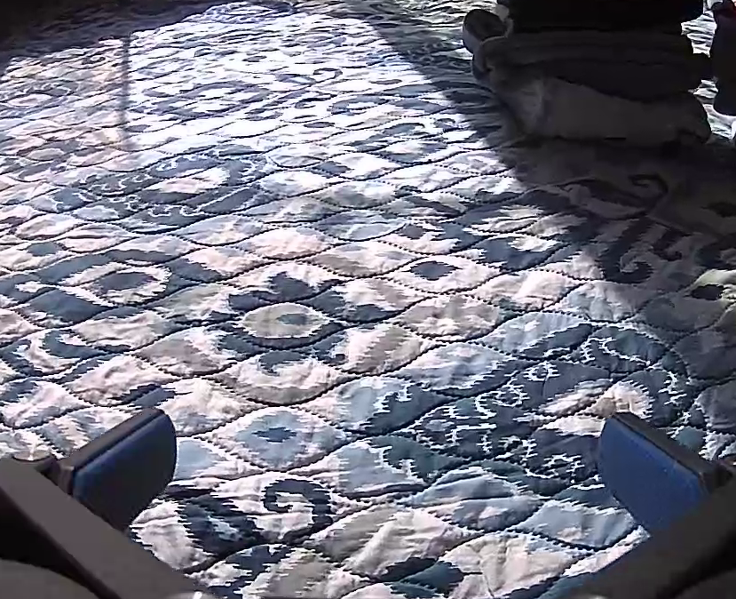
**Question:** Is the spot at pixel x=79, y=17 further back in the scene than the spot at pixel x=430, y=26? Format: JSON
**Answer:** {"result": true}

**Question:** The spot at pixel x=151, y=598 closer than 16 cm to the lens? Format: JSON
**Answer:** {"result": true}

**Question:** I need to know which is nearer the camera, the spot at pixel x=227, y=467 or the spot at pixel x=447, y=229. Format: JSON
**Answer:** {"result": "spot at pixel x=227, y=467"}

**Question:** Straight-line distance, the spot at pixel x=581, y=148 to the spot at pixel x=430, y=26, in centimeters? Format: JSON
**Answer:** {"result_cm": 42.4}

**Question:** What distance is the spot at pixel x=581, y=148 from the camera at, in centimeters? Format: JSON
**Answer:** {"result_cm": 63.4}

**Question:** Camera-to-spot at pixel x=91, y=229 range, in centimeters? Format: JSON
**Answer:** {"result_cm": 55.7}

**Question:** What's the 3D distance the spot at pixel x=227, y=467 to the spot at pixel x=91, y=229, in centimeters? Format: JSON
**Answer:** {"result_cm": 29.6}

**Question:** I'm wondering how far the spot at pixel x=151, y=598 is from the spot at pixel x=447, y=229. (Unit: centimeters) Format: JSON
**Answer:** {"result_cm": 49.1}

